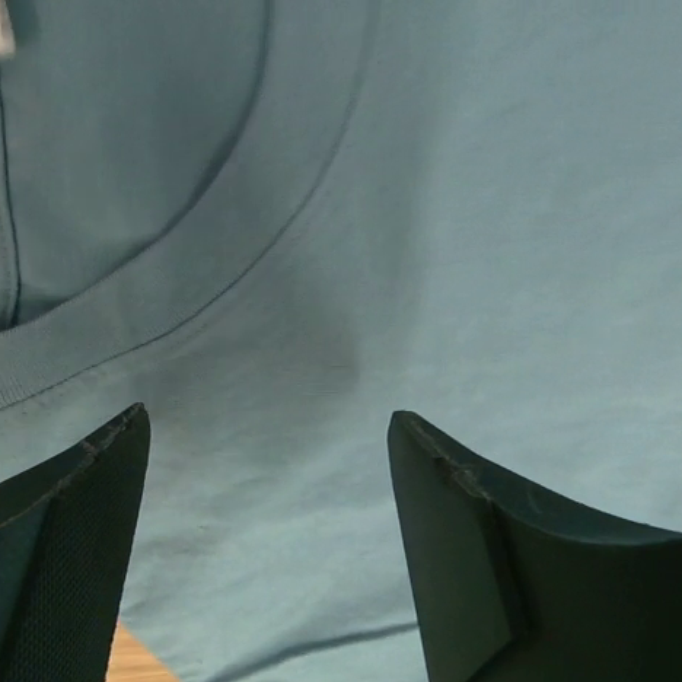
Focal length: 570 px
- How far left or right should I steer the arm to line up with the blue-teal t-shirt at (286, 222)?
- Right: 0.4cm
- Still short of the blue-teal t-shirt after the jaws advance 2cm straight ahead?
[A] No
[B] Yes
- [B]
